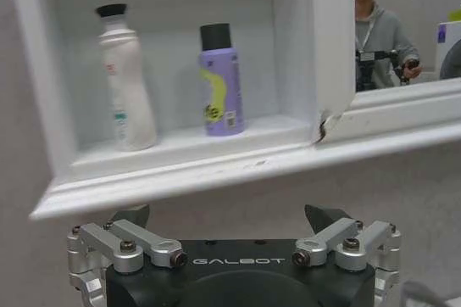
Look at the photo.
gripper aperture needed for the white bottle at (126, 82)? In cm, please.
3.7
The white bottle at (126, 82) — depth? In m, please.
0.358
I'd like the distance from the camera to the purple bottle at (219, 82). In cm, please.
38.3
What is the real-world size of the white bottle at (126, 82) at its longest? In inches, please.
6.1
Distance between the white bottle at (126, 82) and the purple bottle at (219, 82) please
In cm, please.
10.3
